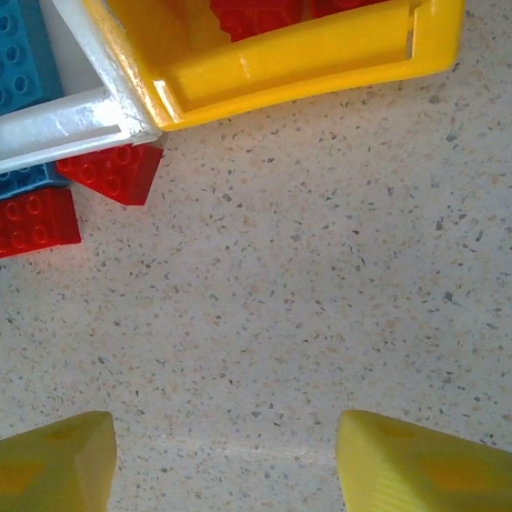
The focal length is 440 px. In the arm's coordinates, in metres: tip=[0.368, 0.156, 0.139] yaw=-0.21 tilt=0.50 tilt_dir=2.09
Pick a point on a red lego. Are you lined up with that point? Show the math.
Red lego: pixel (32, 221)
Where the gripper would land: (314, 318)
Error right in the image ≈ -0.151 m
Error up in the image ≈ 0.050 m
Image right, in the arm's axes = (cos(yaw), sin(yaw)) = (cos(-0.21), sin(-0.21)) = (0.978, -0.208)
Image up, in the arm's axes = (-sin(yaw), cos(yaw)) = (0.208, 0.978)
Move = error right × image right + error up × image up = -0.151 × (0.978, -0.208) + 0.050 × (0.208, 0.978) = (-0.137, 0.080) m
Goal = tip + move = (0.368, 0.156) + (-0.137, 0.080) = (0.231, 0.236) m
Distance to move = √((-0.137)² + 0.080²) = 0.159 m
Lined up (within 0.02 m)? 0.159 ≥ 0.02, so no
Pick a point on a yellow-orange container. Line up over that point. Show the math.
Yellow-orange container: pixel (192, 77)
Where the gripper would land: (314, 318)
Error right in the image ≈ -0.041 m
Error up in the image ≈ 0.104 m
Image right, in the arm's axes = (cos(yaw), sin(yaw)) = (cos(-0.21), sin(-0.21)) = (0.978, -0.208)
Image up, in the arm's axes = (-sin(yaw), cos(yaw)) = (0.208, 0.978)
Move = error right × image right + error up × image up = -0.041 × (0.978, -0.208) + 0.104 × (0.208, 0.978) = (-0.018, 0.110) m
Goal = tip + move = (0.368, 0.156) + (-0.018, 0.110) = (0.350, 0.266) m
Distance to move = √((-0.018)² + 0.110²) = 0.111 m
Lined up before moving (within 0.02 m)? 0.111 ≥ 0.02, so no
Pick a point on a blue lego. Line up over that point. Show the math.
Blue lego: pixel (10, 32)
Where the gripper would land: (314, 318)
Error right in the image ≈ -0.151 m
Error up in the image ≈ 0.147 m
Image right, in the arm's axes = (cos(yaw), sin(yaw)) = (cos(-0.21), sin(-0.21)) = (0.978, -0.208)
Image up, in the arm's axes = (-sin(yaw), cos(yaw)) = (0.208, 0.978)
Move = error right × image right + error up × image up = -0.151 × (0.978, -0.208) + 0.147 × (0.208, 0.978) = (-0.117, 0.175) m
Goal = tip + move = (0.368, 0.156) + (-0.117, 0.175) = (0.251, 0.331) m
Distance to move = √((-0.117)² + 0.175²) = 0.211 m
Lined up before moving (within 0.02 m)? 0.211 ≥ 0.02, so no
